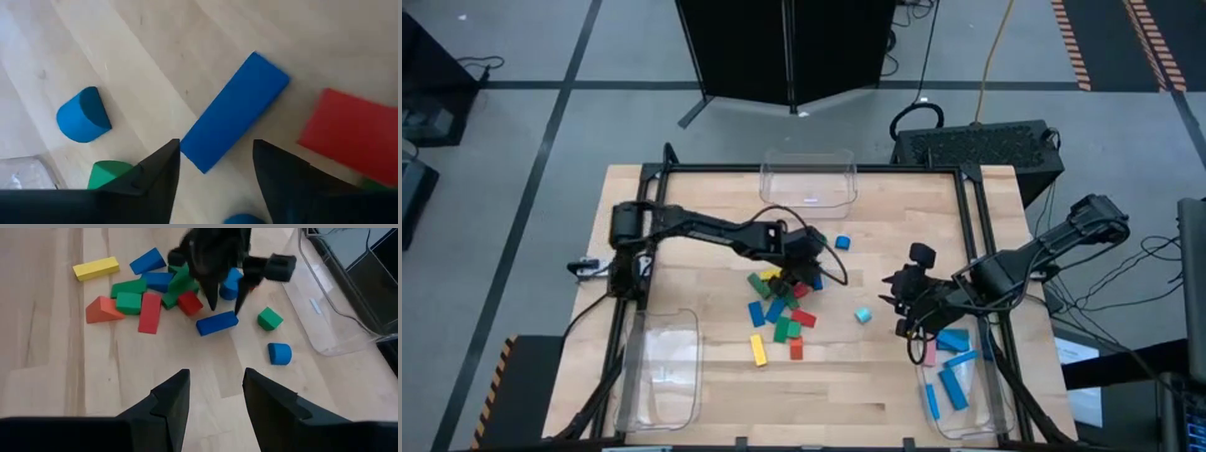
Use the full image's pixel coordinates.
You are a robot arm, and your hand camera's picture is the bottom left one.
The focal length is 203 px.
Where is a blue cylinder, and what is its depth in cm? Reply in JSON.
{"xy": [280, 353], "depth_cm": 33.5}
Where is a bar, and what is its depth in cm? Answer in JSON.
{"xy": [218, 323], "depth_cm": 34.6}
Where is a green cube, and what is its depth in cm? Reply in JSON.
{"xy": [270, 318], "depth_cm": 36.1}
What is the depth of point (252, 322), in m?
0.377
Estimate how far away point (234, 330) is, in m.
0.362
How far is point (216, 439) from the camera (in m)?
0.278
